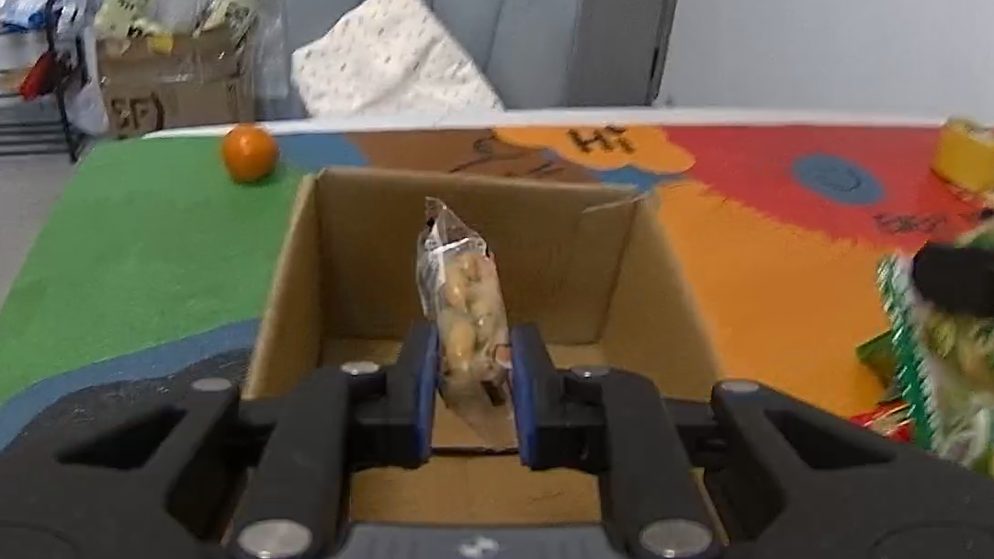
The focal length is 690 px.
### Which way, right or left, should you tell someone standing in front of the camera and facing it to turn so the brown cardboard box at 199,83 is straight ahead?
Right.

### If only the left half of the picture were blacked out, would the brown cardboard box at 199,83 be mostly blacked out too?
Yes.

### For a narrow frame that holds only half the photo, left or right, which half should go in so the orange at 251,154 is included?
Left.

